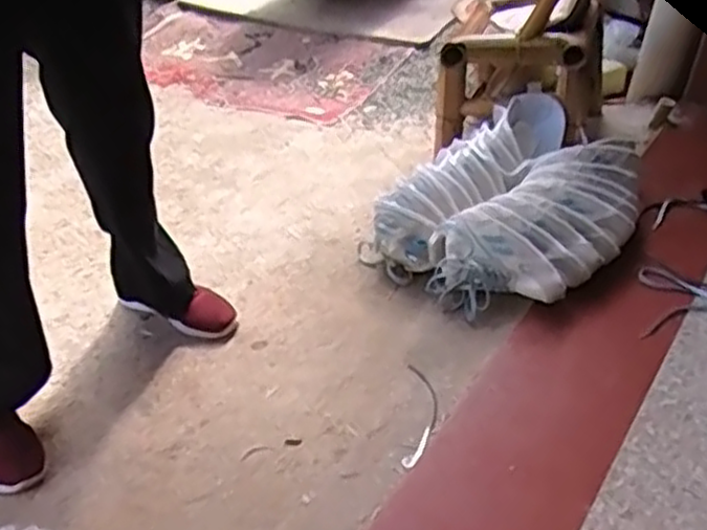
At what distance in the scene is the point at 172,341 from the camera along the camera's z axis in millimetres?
1277

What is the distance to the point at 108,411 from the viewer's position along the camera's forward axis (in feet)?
3.910

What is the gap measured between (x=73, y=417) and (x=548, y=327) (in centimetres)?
73.7

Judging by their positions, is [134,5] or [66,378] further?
[66,378]

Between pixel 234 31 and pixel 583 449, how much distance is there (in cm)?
162.9

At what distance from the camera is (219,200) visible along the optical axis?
1.601 meters

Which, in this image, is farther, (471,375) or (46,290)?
(46,290)

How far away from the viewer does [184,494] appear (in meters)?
1.047

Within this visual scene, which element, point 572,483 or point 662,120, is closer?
point 572,483

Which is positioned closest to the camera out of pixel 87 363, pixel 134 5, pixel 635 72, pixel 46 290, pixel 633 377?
pixel 134 5

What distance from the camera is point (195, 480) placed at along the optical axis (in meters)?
1.063

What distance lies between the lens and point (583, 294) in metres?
1.254

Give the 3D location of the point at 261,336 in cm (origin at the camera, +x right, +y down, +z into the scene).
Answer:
(-15.0, 11.7, 127.1)

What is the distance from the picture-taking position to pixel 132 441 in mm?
1123

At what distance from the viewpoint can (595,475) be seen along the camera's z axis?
3.298 ft

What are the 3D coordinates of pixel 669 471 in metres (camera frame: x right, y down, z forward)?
(0.412, 0.269, 1.016)

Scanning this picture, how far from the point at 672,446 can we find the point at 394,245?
52.6 cm

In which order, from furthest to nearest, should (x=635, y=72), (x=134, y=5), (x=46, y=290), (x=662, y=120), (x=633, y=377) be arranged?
1. (x=635, y=72)
2. (x=662, y=120)
3. (x=46, y=290)
4. (x=633, y=377)
5. (x=134, y=5)

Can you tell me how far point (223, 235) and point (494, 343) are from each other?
590 mm

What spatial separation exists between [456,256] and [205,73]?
108.1 centimetres

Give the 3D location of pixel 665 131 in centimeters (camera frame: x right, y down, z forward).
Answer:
(64.6, -27.6, 161.1)

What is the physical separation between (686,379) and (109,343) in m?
0.906

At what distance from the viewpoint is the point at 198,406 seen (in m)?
1.167
